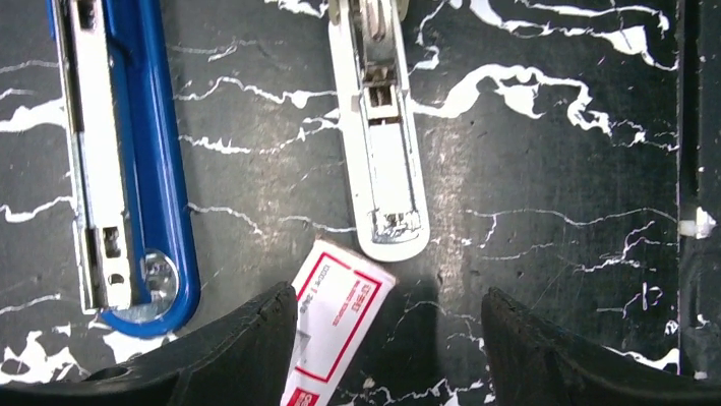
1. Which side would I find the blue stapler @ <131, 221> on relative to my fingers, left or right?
left
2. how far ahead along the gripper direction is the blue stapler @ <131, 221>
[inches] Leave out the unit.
0.8
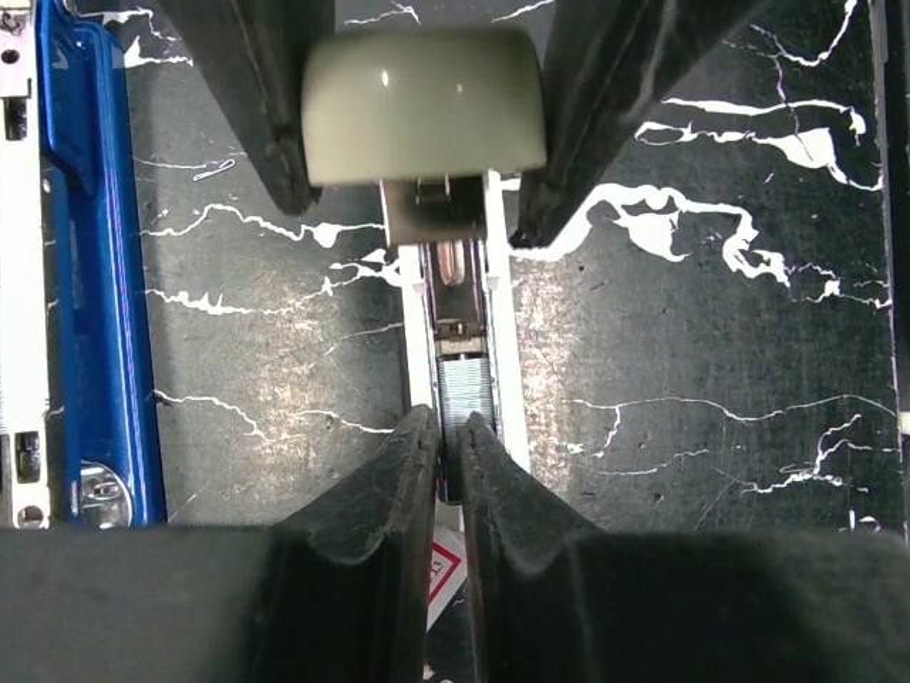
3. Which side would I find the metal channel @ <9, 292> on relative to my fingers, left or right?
left
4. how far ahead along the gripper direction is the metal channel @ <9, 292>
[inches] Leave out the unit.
0.6
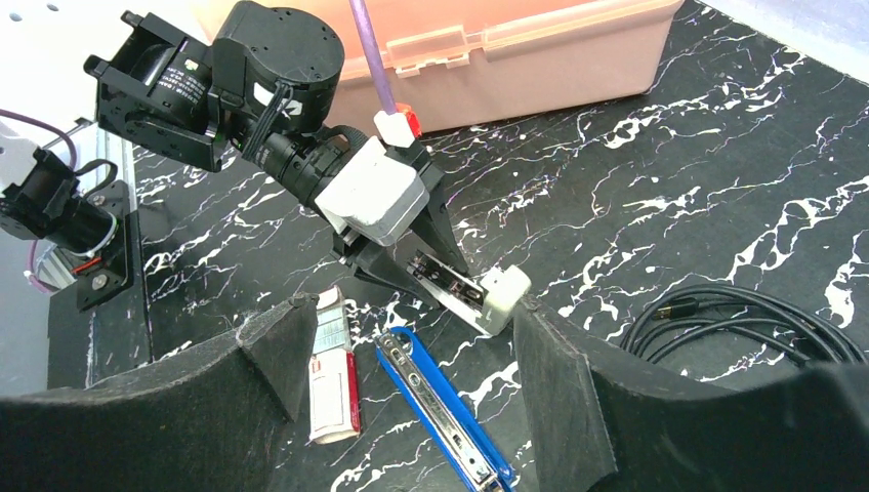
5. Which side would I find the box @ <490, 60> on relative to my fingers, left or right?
right
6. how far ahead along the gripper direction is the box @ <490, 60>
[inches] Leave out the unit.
11.8
